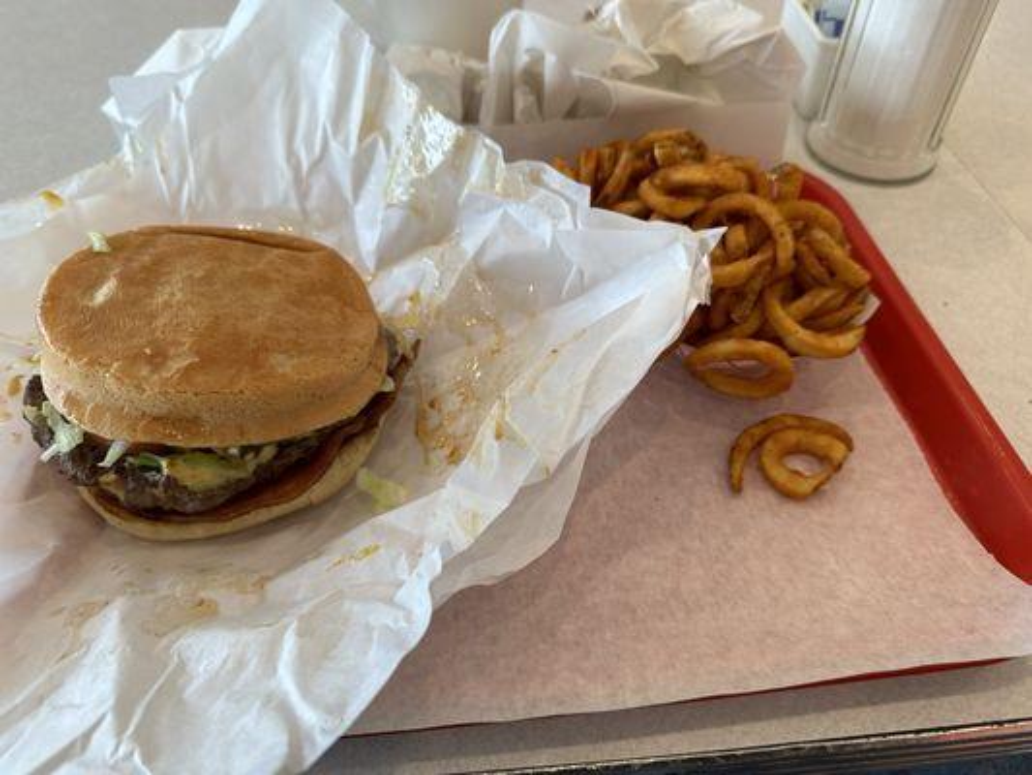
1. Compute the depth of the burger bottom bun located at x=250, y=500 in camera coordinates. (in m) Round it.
0.41 metres
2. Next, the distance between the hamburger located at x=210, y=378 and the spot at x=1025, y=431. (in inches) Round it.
11 inches
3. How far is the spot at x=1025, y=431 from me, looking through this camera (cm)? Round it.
46 centimetres
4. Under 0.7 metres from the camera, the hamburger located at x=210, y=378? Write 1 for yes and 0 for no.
1
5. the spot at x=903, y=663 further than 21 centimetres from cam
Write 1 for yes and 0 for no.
1
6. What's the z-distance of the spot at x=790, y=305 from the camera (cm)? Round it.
45 centimetres
